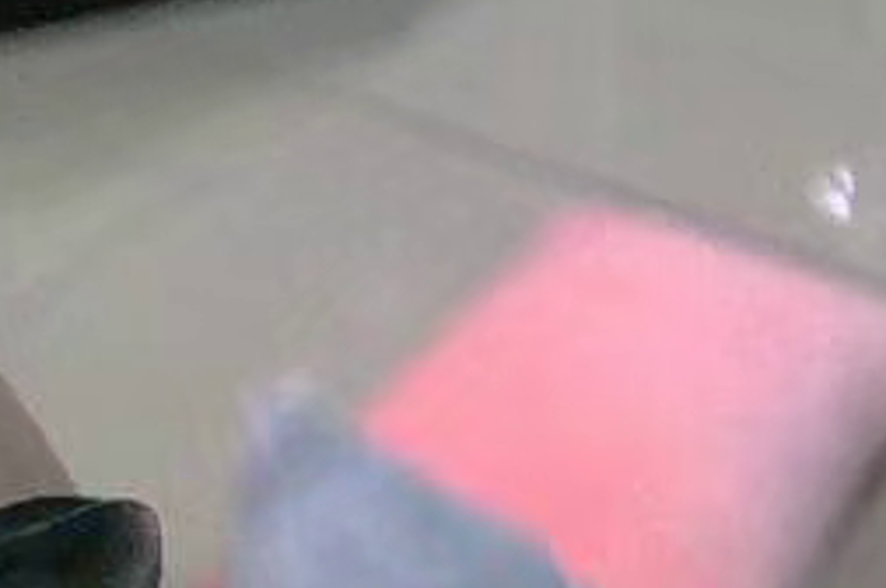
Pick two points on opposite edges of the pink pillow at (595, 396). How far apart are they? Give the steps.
True size ~ 20.8 cm
Endpoints: (459, 319), (831, 530)
Size in pixels = sqrt((831 - 459)**2 + (530 - 319)**2) = 428 px
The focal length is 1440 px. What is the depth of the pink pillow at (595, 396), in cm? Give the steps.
Distance = focal length * true size / size in pixels = 1440 * 20.8 / 428 = 70.0 cm
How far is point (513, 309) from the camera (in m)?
0.720
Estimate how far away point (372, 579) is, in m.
0.330
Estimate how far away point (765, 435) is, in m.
0.665
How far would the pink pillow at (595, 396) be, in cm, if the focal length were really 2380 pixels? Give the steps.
Distance = focal length * true size / size in pixels = 2380 * 20.8 / 428 = 115.7 cm
